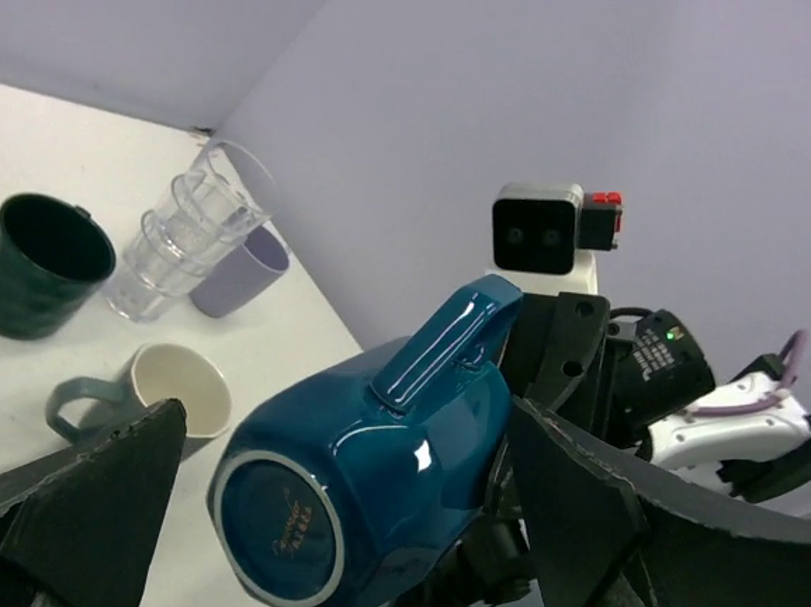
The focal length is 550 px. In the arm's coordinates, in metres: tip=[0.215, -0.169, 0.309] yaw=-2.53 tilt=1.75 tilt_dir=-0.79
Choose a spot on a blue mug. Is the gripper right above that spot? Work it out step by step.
Blue mug: pixel (350, 481)
Going straight down, the gripper lands at: (339, 431)
Offset right in the image ≈ 0.006 m
Offset up in the image ≈ -0.012 m
Image right, in the arm's axes = (cos(yaw), sin(yaw)) = (cos(-2.53), sin(-2.53)) = (-0.819, -0.574)
Image up, in the arm's axes = (-sin(yaw), cos(yaw)) = (0.574, -0.819)
Move = offset right × image right + offset up × image up = 0.006 × (-0.819, -0.574) + (-0.012) × (0.574, -0.819) = (-0.012, 0.006) m
New position = tip + move = (0.215, -0.169) + (-0.012, 0.006) = (0.203, -0.163) m
Length of the move = √((-0.012)² + 0.006²) = 0.013 m
Lined up (within 0.02 m)? 0.013 < 0.02, so yes
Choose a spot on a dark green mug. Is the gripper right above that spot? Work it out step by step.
Dark green mug: pixel (41, 245)
Going straight down, the gripper lands at: (339, 431)
Offset right in the image ≈ -0.128 m
Offset up in the image ≈ 0.317 m
Image right, in the arm's axes = (cos(yaw), sin(yaw)) = (cos(-2.53), sin(-2.53)) = (-0.819, -0.574)
Image up, in the arm's axes = (-sin(yaw), cos(yaw)) = (0.574, -0.819)
Move = offset right × image right + offset up × image up = -0.128 × (-0.819, -0.574) + 0.317 × (0.574, -0.819) = (0.287, -0.186) m
New position = tip + move = (0.215, -0.169) + (0.287, -0.186) = (0.502, -0.355) m
Length of the move = √(0.287² + (-0.186)²) = 0.342 m
Lined up (within 0.02 m)? 0.342 ≥ 0.02, so no
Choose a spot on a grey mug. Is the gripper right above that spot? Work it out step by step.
Grey mug: pixel (162, 371)
Going straight down, the gripper lands at: (339, 431)
Offset right in the image ≈ -0.002 m
Offset up in the image ≈ 0.216 m
Image right, in the arm's axes = (cos(yaw), sin(yaw)) = (cos(-2.53), sin(-2.53)) = (-0.819, -0.574)
Image up, in the arm's axes = (-sin(yaw), cos(yaw)) = (0.574, -0.819)
Move = offset right × image right + offset up × image up = -0.002 × (-0.819, -0.574) + 0.216 × (0.574, -0.819) = (0.126, -0.176) m
New position = tip + move = (0.215, -0.169) + (0.126, -0.176) = (0.341, -0.345) m
Length of the move = √(0.126² + (-0.176)²) = 0.216 m
Lined up (within 0.02 m)? 0.216 ≥ 0.02, so no
